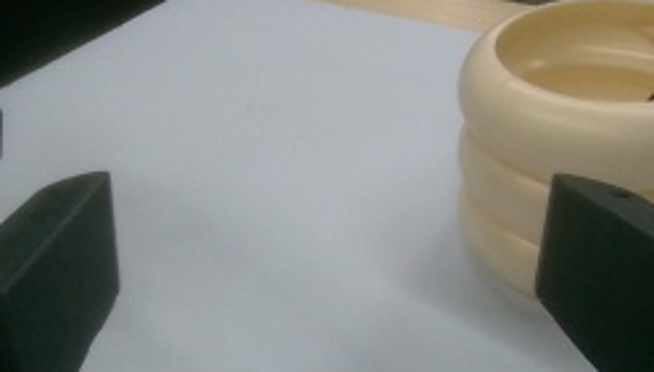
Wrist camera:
Measured from the camera, point 59,159 sits behind the cup seen at 594,130 by 0.19m.
The camera is separated from point 378,32 by 0.46m.
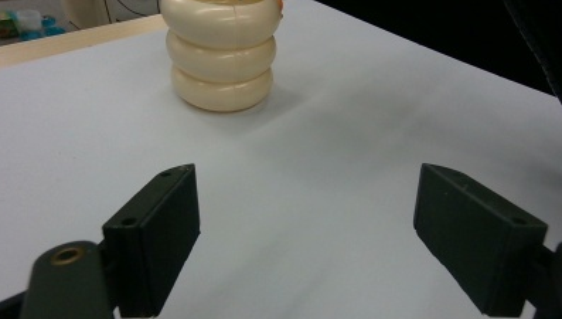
Measured from the camera, point 380,162 sits behind point 121,203 by 0.07m.
The camera is separated from the cup seen at 220,54 by 0.26m.
